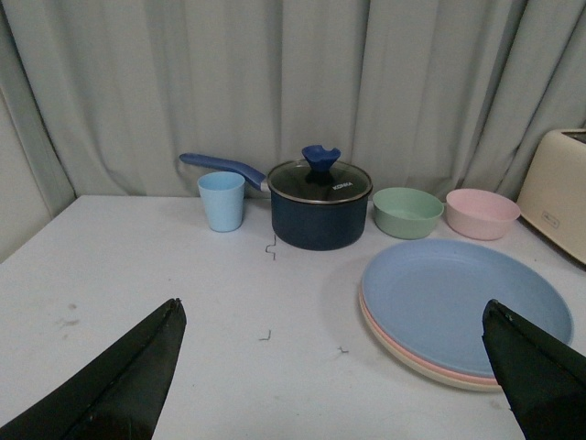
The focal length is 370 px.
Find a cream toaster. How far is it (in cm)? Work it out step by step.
Pixel: (552, 196)
Opposite edges: (551, 131), (551, 240)
Apparent size = 240 - 131 = 109 px
Real size ~ 18.3 cm
Distance = focal length * real size / apparent size = 370 * 18.3 / 109 = 62.1 cm
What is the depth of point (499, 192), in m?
0.701
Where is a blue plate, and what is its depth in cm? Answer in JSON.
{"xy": [428, 289], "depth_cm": 48.4}
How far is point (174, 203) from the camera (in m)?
0.707
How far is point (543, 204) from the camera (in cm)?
61.4
